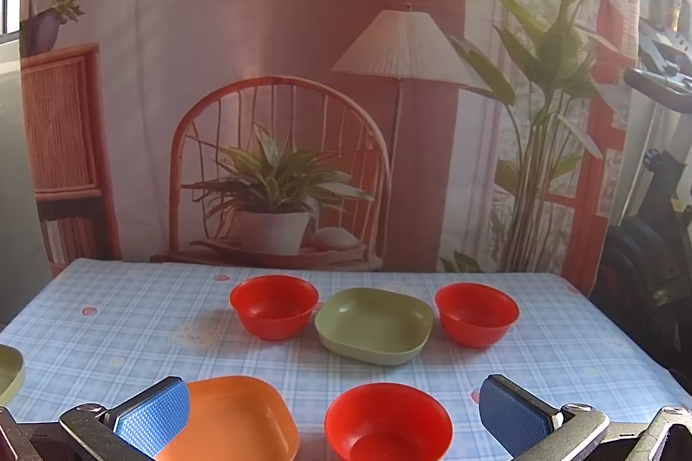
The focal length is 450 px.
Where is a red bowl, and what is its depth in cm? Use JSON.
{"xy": [386, 432], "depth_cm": 43.2}
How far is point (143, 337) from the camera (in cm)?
57.1
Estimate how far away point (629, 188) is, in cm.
92.4
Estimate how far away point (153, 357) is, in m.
0.532
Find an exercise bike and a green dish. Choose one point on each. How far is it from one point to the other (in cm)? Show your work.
Exercise bike: at (647, 280), depth ≈ 84.3 cm
Green dish: at (363, 324), depth ≈ 61.7 cm
Offset across the image ≈ 66.5 cm
Depth offset = 84.3 - 61.7 = 22.6 cm
Total distance = sqrt(offset across the image^2 + depth offset^2) = sqrt(66.5^2 + 22.6^2) = 70.2 cm
